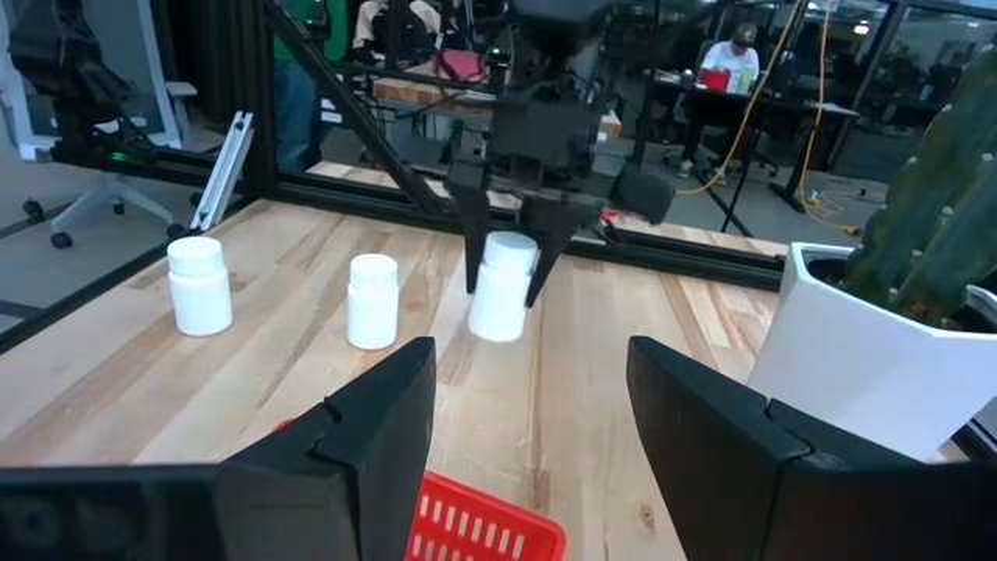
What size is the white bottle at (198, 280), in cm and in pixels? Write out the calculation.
True span: about 7.7 cm
Opposite edges: (193, 236), (206, 335)
Span in pixels = sqrt((206 - 193)^2 + (335 - 236)^2) = 100 px
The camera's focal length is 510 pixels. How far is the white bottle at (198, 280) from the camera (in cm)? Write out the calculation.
Distance = focal length * true span / span in pixels = 510 * 7.7 / 100 = 39.3 cm
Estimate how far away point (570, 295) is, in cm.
54.4
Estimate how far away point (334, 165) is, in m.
0.79
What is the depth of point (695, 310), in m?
0.55
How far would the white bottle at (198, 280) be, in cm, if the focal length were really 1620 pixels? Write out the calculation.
Distance = focal length * true span / span in pixels = 1620 * 7.7 / 100 = 124.7 cm
